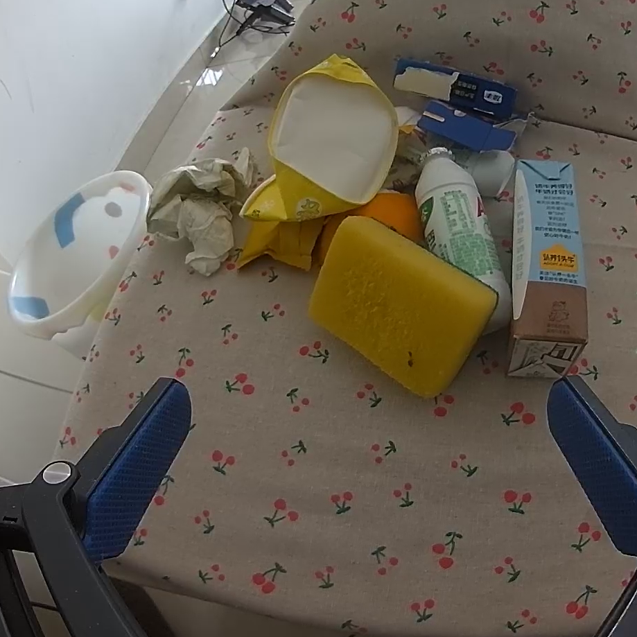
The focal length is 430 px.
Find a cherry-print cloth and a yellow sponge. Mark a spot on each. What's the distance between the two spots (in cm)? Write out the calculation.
Cherry-print cloth: pixel (324, 495), depth ~ 18.5 cm
Yellow sponge: pixel (412, 314), depth ~ 19.4 cm
Gap in the image plane ~ 9.9 cm
Depth gap = 19.4 - 18.5 = 0.9 cm
Total distance = sqrt(gap in the image plane**2 + depth gap**2) = sqrt(9.9**2 + 0.9**2) = 9.9 cm
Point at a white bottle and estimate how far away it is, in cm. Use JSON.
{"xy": [451, 207], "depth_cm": 23.6}
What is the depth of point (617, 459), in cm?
6.9
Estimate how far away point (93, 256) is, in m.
0.42
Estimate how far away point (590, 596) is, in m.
0.14
